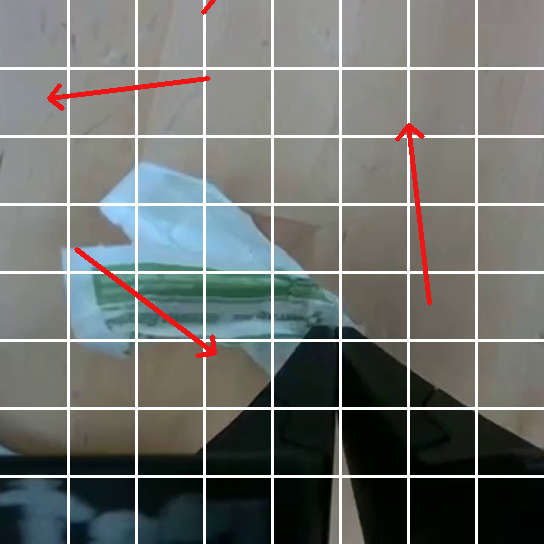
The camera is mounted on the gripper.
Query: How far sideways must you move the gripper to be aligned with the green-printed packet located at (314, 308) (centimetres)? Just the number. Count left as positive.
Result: +0.7
